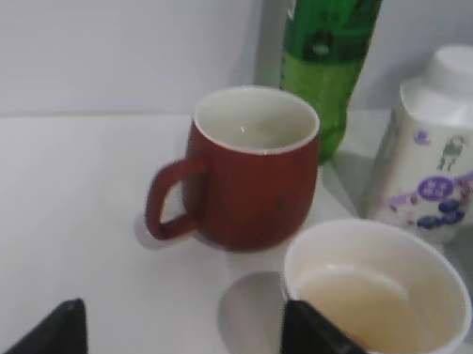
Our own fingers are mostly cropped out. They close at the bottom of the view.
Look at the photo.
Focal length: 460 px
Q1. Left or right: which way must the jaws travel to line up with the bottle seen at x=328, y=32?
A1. For the bottle seen at x=328, y=32, it's right.

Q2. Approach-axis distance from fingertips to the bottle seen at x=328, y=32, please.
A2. 0.226 meters in the pointing direction.

